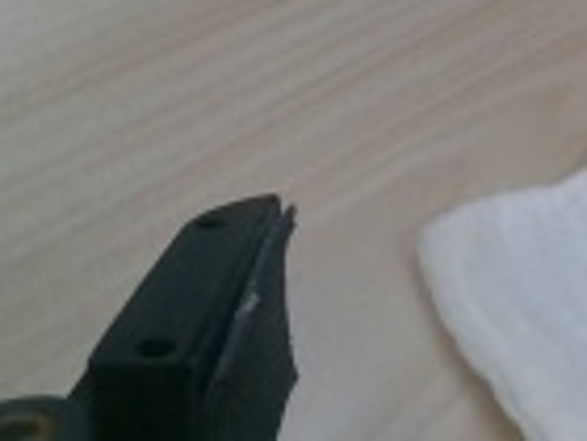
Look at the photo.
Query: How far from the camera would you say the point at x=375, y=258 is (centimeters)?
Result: 18.5 centimeters.
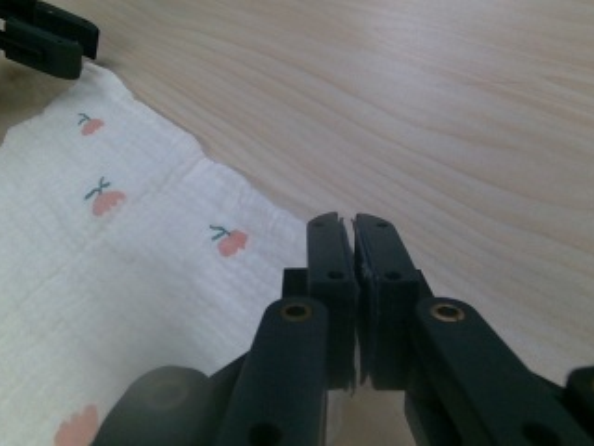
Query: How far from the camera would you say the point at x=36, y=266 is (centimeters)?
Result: 20.2 centimeters.
